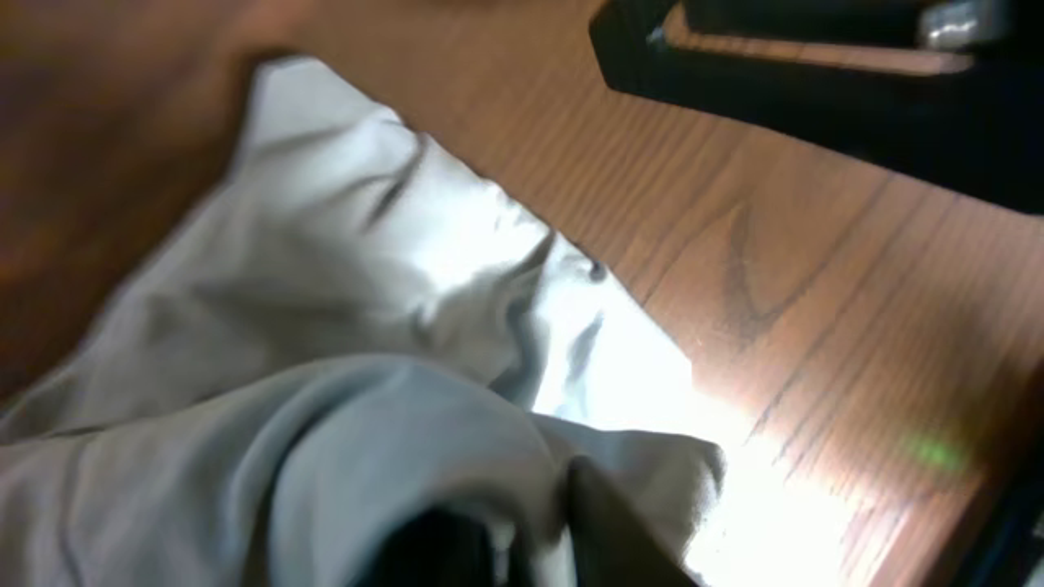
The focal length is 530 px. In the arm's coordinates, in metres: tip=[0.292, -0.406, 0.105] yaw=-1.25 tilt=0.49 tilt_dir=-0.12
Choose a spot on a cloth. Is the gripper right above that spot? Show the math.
Cloth: at (441, 333)
Spot straight below the gripper: (458, 376)
Error right in the image ≈ -0.006 m
Error up in the image ≈ 0.016 m
Image right, in the arm's axes = (cos(yaw), sin(yaw)) = (cos(-1.25), sin(-1.25)) = (0.315, -0.949)
Image up, in the arm's axes = (-sin(yaw), cos(yaw)) = (0.949, 0.315)
Move = error right · image right + error up · image up = -0.006 · (0.315, -0.949) + 0.016 · (0.949, 0.315) = (0.013, 0.011) m
Goal = tip + move = (0.292, -0.406) + (0.013, 0.011) = (0.305, -0.395) m
Length of the move = √(0.013² + 0.011²) = 0.017 m
Lined up (within 0.02 m)? 0.017 < 0.02, so yes
